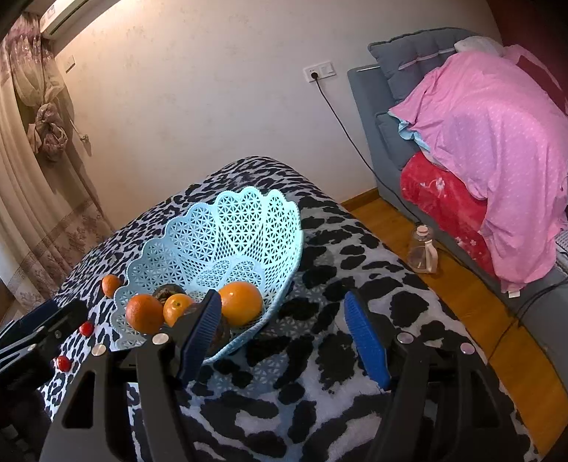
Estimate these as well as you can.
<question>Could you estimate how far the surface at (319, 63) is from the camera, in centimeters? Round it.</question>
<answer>Maybe 102cm.</answer>
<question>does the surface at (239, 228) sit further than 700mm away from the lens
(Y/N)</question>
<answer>N</answer>
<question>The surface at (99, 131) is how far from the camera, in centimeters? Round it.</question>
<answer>That's 90cm.</answer>
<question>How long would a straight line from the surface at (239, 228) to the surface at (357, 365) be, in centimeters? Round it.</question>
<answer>roughly 20cm</answer>
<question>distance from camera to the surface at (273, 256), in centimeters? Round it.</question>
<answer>The camera is 23cm from the surface at (273, 256).</answer>
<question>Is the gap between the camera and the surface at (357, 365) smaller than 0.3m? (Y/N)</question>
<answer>Y</answer>
